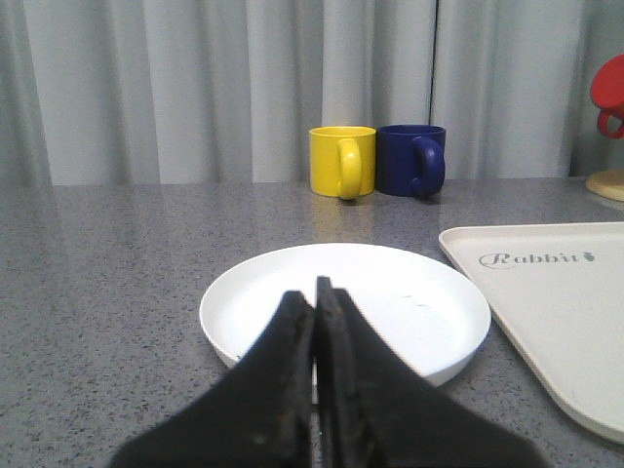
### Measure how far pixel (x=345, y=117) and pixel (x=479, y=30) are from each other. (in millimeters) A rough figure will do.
Approximately 209 millimetres.

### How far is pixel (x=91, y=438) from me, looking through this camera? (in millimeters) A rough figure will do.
About 226 millimetres.

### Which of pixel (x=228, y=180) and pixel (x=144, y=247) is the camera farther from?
Pixel (x=228, y=180).

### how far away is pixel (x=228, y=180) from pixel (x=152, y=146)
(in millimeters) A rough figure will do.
Roughly 119 millimetres.

